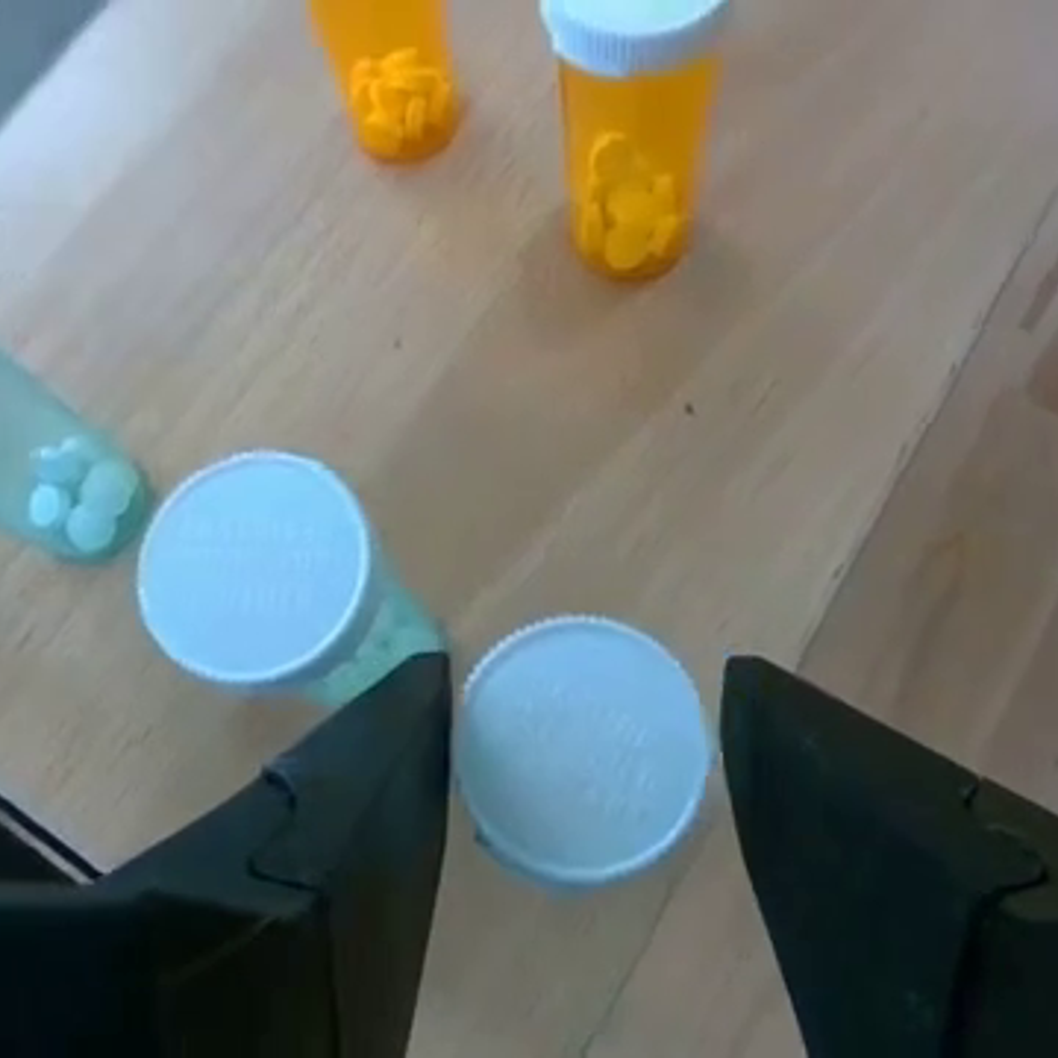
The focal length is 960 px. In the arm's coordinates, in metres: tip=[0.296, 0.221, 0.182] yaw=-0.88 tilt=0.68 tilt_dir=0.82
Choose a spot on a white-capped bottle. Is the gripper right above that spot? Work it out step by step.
White-capped bottle: pixel (580, 747)
Where the gripper would land: (606, 703)
Offset right in the picture ≈ -0.002 m
Offset up in the picture ≈ -0.007 m
Picture right, in the arm's axes = (cos(yaw), sin(yaw)) = (cos(-0.88), sin(-0.88)) = (0.637, -0.771)
Picture up, in the arm's axes = (-sin(yaw), cos(yaw)) = (0.771, 0.637)
Move = offset right × picture right + offset up × picture up = -0.002 × (0.637, -0.771) + (-0.007) × (0.771, 0.637) = (-0.007, -0.003) m
Goal = tip + move = (0.296, 0.221) + (-0.007, -0.003) = (0.289, 0.218) m
Length of the move = √((-0.007)² + (-0.003)²) = 0.008 m
Lined up (within 0.02 m)? 0.008 < 0.02, so yes
